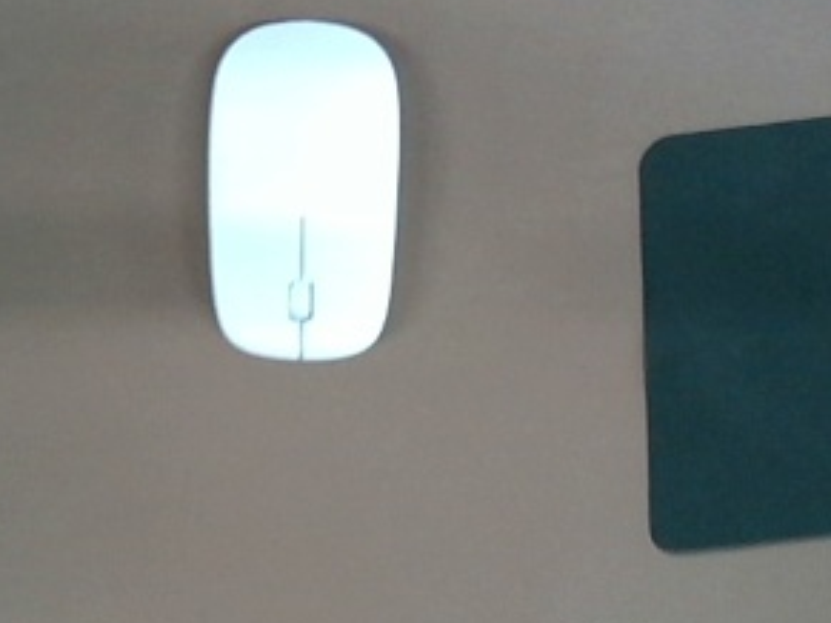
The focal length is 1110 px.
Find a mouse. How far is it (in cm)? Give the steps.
Position in the image: (304, 158)
Endpoints: (304, 21), (304, 361)
Span in pixels = 361 − 21 = 340 px
Physical span ≈ 11.2 cm
Depth = focal length × physical span ÷ span in pixels = 1110 × 11.2 ÷ 340 = 36.6 cm
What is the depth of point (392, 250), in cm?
35.6
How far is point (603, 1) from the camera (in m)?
0.340
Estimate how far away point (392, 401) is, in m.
0.390
